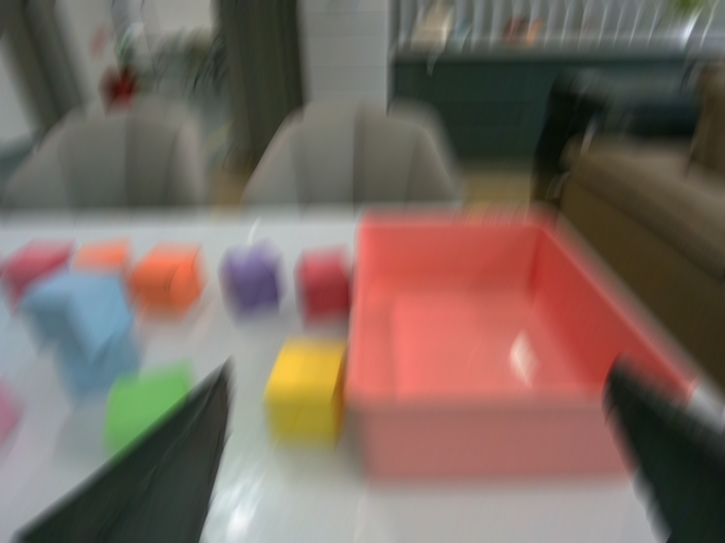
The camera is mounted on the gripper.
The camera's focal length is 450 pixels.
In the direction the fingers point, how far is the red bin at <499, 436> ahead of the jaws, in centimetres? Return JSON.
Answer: {"result_cm": 15}
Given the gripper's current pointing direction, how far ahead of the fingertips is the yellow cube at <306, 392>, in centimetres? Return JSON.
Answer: {"result_cm": 20}
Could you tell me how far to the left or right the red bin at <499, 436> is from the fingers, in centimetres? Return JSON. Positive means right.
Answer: {"right_cm": 9}
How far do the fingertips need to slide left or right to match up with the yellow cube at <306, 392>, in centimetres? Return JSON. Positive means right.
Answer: {"right_cm": -6}
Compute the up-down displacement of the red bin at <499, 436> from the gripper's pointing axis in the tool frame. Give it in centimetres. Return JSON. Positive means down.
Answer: {"down_cm": 20}
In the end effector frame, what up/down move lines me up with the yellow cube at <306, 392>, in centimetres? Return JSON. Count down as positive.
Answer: {"down_cm": 20}
